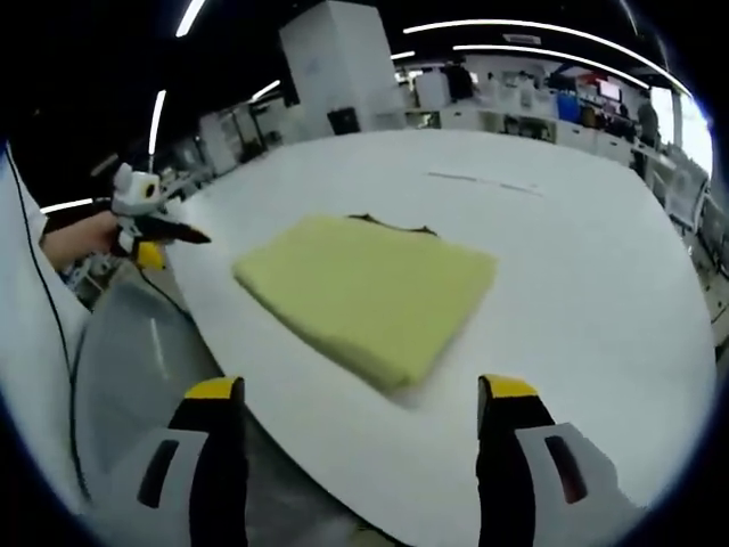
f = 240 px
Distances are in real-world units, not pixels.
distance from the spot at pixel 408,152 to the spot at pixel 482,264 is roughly 23.7 in
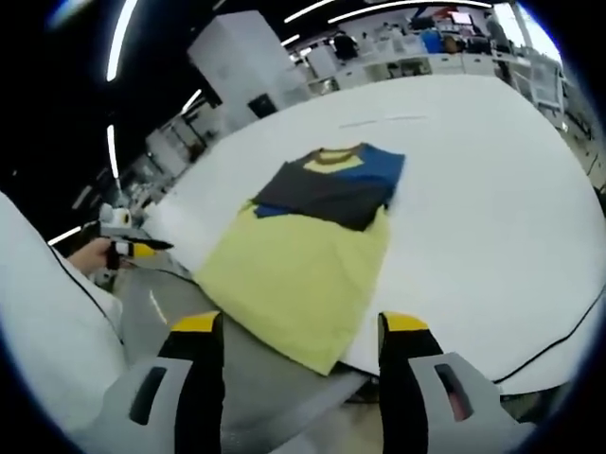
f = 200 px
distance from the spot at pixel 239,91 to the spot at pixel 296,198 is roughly 127.2 in
